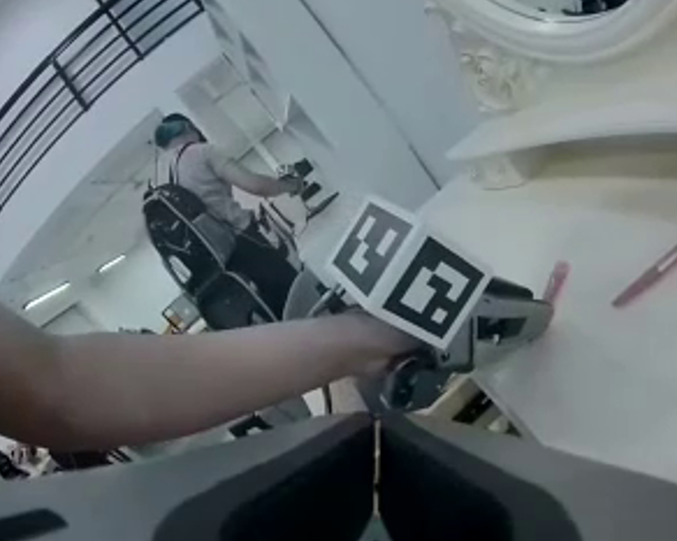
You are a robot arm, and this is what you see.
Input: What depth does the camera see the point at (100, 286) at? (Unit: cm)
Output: Approx. 440.4 centimetres
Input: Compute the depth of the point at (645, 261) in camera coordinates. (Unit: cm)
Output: Approx. 25.6 centimetres
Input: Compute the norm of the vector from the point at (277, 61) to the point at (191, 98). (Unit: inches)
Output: Approx. 106.5 inches
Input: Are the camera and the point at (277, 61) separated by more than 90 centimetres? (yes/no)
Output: Yes
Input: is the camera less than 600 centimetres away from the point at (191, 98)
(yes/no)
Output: Yes
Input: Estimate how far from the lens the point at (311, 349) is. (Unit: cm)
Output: Approx. 26.2 centimetres
